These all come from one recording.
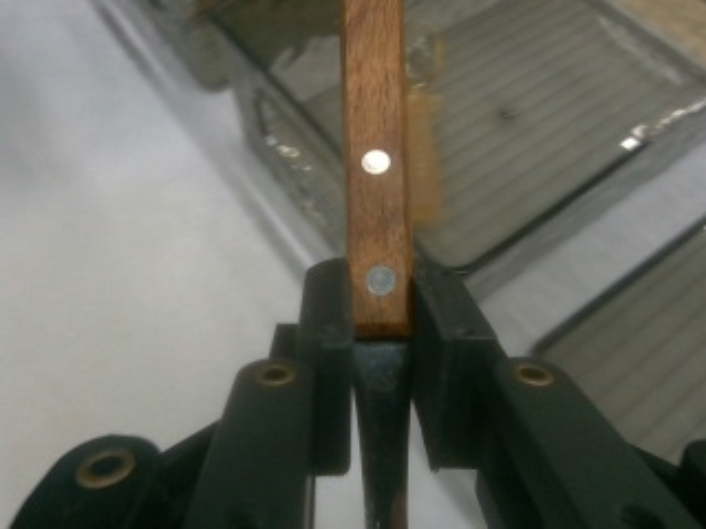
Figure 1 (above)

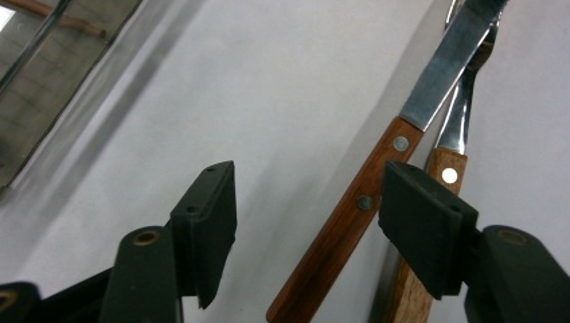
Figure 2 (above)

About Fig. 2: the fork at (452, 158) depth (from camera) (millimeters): 120
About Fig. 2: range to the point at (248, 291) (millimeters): 125
